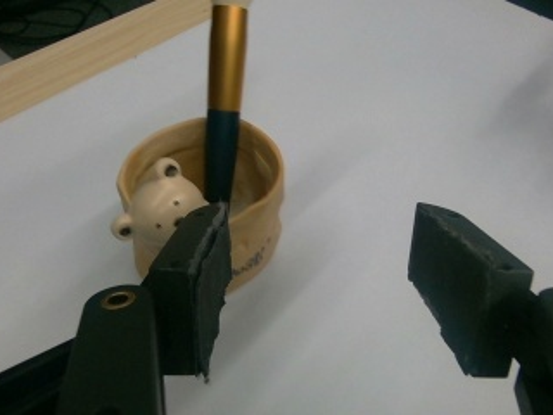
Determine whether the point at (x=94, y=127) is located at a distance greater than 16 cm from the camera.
Yep.
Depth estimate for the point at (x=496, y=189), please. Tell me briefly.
Close to 28.8 cm.
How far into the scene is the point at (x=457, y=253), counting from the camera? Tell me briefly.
Maybe 8.0 cm.
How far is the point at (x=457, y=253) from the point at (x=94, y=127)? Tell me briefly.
approx 28.7 cm
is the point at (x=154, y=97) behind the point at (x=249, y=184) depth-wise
Yep.
